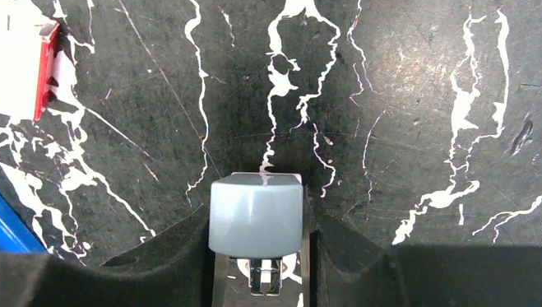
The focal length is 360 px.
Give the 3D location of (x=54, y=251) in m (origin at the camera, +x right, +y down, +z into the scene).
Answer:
(-0.120, 0.054, 0.201)

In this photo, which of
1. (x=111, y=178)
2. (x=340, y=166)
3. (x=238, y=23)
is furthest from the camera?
(x=111, y=178)

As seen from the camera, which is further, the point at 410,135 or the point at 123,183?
the point at 123,183

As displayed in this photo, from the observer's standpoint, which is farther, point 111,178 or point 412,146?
point 111,178

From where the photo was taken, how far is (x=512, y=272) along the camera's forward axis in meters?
0.032

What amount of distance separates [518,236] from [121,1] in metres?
0.181

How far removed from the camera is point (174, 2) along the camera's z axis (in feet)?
0.395

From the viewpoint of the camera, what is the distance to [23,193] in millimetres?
180

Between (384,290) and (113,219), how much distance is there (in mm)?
168

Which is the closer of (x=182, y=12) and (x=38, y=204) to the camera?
(x=182, y=12)

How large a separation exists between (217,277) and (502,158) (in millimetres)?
111

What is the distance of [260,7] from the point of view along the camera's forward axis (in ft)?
0.383

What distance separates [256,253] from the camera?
0.096 m

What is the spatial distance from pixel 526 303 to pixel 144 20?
5.13 inches

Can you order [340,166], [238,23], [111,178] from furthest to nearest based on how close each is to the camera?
[111,178]
[340,166]
[238,23]

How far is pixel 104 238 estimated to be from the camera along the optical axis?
189 mm

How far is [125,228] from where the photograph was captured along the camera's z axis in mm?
182

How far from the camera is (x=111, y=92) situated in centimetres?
14.2

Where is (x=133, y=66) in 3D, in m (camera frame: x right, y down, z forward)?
(-0.051, -0.033, 0.135)

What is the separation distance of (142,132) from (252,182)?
66 mm

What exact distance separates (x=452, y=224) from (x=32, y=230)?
211 millimetres

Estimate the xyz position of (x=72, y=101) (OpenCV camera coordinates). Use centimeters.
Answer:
(-8.1, -2.1, 14.7)

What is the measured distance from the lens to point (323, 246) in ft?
0.274
